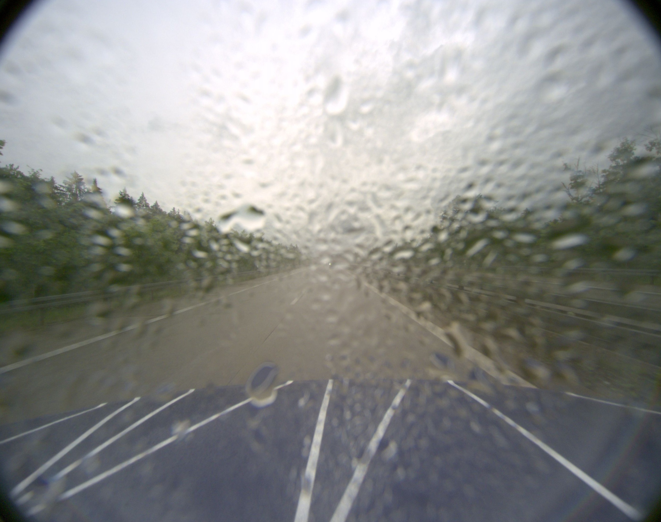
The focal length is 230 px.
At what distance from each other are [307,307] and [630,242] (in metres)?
20.8

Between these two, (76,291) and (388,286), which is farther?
(76,291)

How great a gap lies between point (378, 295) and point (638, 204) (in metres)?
47.9

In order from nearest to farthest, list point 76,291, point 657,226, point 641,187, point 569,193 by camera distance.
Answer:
point 657,226, point 76,291, point 641,187, point 569,193

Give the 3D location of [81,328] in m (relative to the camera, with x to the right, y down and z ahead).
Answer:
(-7.00, 1.82, 6.50)

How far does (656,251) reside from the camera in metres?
14.0

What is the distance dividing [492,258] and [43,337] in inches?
1379

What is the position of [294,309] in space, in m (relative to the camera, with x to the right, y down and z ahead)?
(-1.28, 1.61, 8.07)

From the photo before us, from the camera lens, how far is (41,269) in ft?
28.0

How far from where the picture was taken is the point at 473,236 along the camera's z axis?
106ft

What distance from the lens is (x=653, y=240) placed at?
14.2 meters

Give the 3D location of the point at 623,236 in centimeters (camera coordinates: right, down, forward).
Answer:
(1877, -176, 1495)

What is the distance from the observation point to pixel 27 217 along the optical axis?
935 cm

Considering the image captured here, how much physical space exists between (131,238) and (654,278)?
26.9 meters

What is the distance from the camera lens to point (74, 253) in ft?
30.7

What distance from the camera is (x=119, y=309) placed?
9.61m

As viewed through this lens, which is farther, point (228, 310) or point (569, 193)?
point (569, 193)

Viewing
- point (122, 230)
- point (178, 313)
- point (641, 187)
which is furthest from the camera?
point (641, 187)

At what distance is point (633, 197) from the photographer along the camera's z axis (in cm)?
3320

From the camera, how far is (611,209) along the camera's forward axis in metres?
41.0

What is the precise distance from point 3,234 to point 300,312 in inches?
435

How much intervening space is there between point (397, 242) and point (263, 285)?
189ft

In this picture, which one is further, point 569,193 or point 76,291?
point 569,193
